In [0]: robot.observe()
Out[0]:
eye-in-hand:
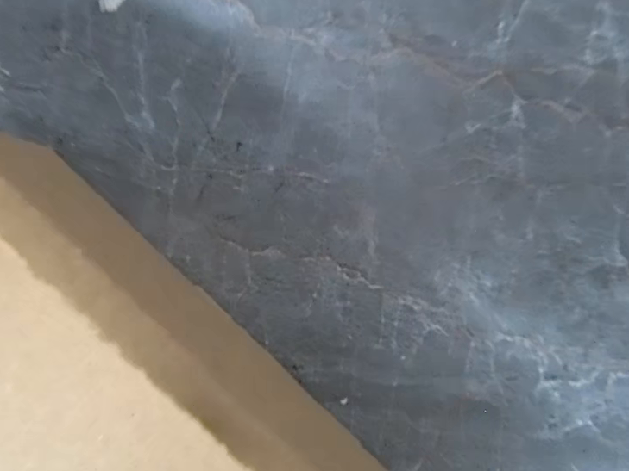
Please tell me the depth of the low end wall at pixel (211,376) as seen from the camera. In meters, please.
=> 0.101
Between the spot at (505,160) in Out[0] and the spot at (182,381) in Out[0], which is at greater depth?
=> spot at (505,160) in Out[0]
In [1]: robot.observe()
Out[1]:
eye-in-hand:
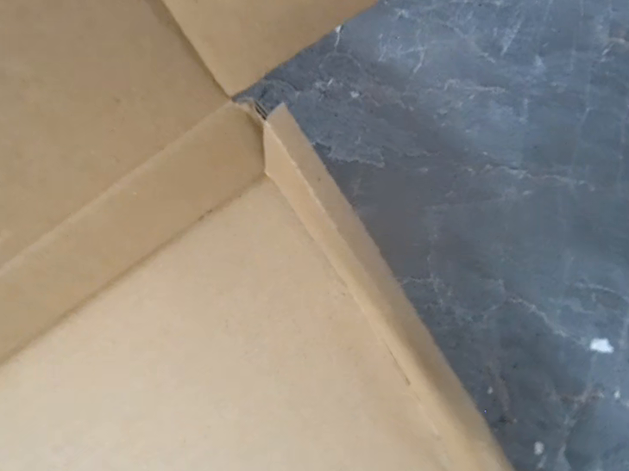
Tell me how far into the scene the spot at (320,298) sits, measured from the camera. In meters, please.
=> 0.208
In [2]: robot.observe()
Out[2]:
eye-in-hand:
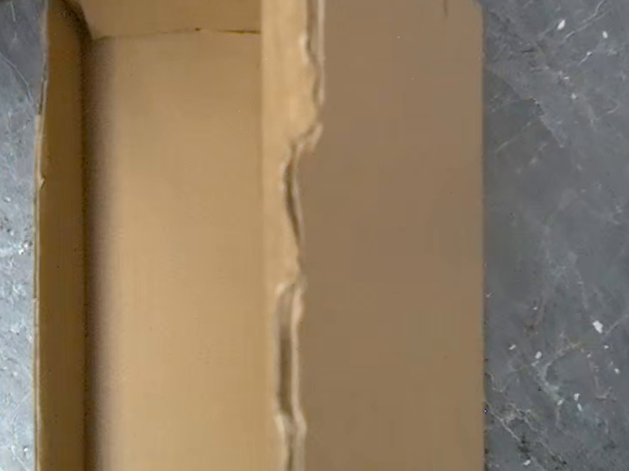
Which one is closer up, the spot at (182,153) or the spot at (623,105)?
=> spot at (182,153)
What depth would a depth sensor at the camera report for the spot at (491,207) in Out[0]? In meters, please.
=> 0.157
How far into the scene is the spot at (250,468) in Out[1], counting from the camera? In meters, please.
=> 0.206
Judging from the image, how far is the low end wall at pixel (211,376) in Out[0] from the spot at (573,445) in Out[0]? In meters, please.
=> 0.119
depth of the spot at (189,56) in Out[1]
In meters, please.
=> 0.143
